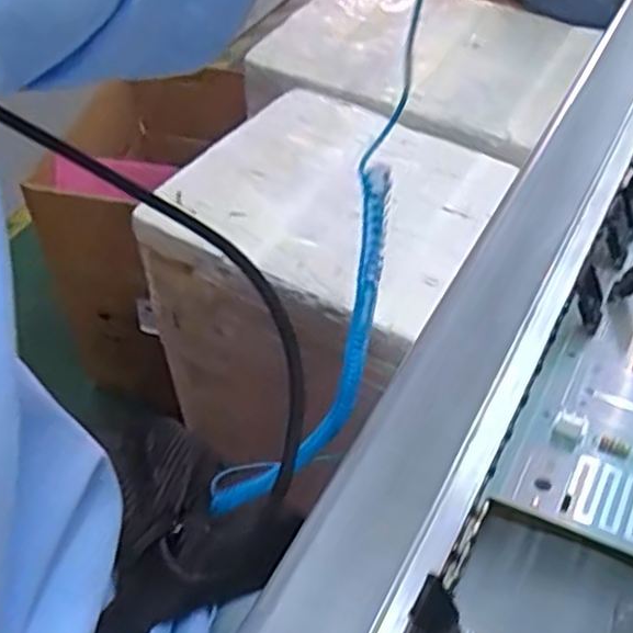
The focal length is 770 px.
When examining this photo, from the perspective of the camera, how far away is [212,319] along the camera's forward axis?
2.583 ft

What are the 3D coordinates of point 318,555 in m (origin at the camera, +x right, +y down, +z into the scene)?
(0.001, 0.093, 0.290)

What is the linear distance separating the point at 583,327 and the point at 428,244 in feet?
1.322

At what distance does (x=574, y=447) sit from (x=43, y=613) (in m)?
0.205

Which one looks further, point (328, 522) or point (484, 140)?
point (484, 140)

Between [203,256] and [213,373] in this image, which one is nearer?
[203,256]

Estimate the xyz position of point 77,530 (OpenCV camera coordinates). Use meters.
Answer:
(-0.094, 0.085, 0.305)

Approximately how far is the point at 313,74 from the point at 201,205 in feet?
0.912

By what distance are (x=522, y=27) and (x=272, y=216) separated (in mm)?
506

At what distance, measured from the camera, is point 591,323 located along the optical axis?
321mm

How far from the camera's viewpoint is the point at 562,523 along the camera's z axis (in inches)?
10.18

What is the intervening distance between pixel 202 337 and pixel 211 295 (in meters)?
0.070

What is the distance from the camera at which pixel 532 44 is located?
1.000 meters

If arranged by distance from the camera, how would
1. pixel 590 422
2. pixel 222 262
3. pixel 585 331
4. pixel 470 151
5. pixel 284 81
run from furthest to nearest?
pixel 284 81, pixel 470 151, pixel 222 262, pixel 585 331, pixel 590 422

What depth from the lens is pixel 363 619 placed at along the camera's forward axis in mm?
272

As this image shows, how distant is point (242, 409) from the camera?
0.863 metres

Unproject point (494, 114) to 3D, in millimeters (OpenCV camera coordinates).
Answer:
(200, -223, 879)

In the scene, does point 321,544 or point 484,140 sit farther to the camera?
point 484,140

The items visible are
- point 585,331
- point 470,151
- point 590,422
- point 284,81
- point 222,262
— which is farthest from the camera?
point 284,81

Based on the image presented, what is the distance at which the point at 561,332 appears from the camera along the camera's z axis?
1.056 ft

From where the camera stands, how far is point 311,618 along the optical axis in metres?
0.277

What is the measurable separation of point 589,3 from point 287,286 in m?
0.596

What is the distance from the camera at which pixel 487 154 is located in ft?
2.709
